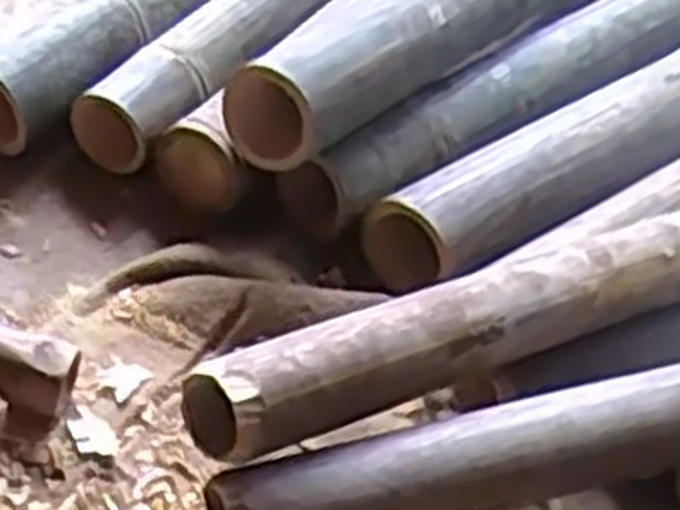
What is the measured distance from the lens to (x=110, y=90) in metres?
0.831

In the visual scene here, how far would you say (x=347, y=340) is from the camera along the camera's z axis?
63.4 cm

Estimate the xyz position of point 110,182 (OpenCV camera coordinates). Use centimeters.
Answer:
(-17.1, -5.5, 84.2)

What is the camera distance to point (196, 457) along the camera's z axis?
710 millimetres

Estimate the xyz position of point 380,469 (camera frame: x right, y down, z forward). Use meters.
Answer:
(0.020, 0.114, 0.618)

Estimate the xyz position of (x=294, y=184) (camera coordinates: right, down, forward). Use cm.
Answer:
(-3.5, -5.0, 82.8)

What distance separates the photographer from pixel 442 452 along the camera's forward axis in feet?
2.086

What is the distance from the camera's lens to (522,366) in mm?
755

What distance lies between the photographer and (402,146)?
33.57 inches

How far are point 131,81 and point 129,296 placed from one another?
0.169 m

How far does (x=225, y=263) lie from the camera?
80.8 centimetres

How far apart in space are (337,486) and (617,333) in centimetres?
26.1

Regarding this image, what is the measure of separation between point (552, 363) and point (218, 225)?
25.1cm

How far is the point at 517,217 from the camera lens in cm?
83.9

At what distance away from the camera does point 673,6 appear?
3.497 feet
